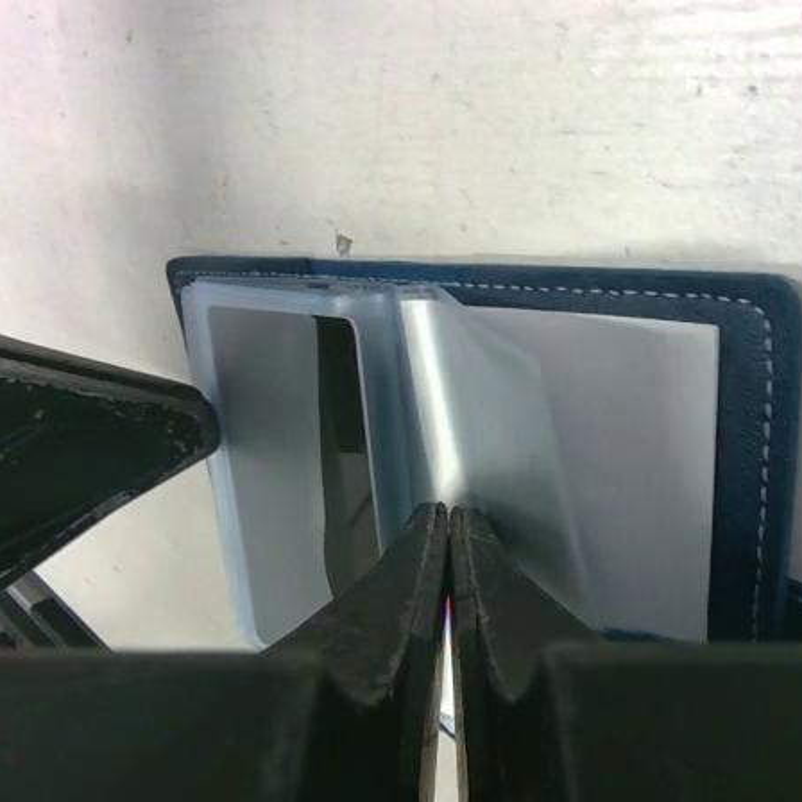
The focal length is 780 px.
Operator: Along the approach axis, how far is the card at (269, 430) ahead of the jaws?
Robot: 3.4 cm
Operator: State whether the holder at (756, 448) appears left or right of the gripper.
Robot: right
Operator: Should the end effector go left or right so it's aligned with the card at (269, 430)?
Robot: left
